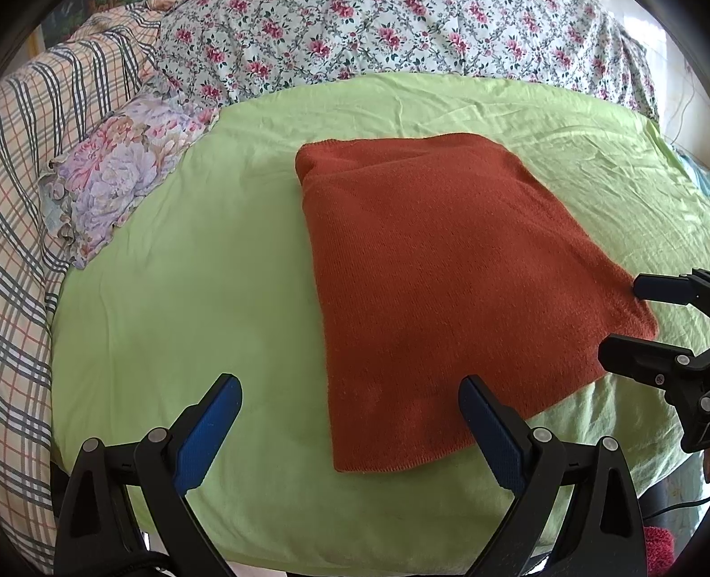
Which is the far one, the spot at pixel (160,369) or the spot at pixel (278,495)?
spot at pixel (160,369)
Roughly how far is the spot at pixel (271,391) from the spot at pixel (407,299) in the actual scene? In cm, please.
10.4
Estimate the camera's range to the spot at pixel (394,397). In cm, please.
12.8
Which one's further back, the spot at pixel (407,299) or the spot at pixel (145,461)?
spot at pixel (407,299)
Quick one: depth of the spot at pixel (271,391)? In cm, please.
16.5
